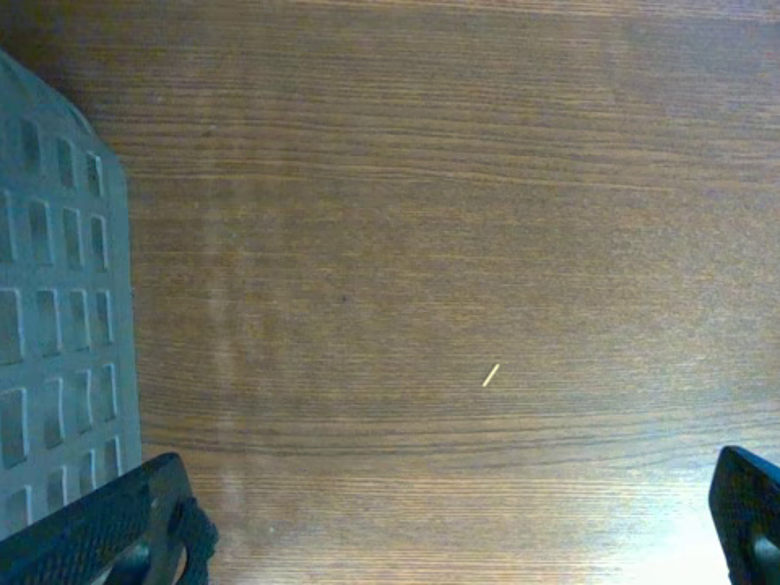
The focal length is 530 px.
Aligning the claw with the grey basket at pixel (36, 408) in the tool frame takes 174 millimetres left and 66 millimetres down.
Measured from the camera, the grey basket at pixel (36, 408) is 217 millimetres away.
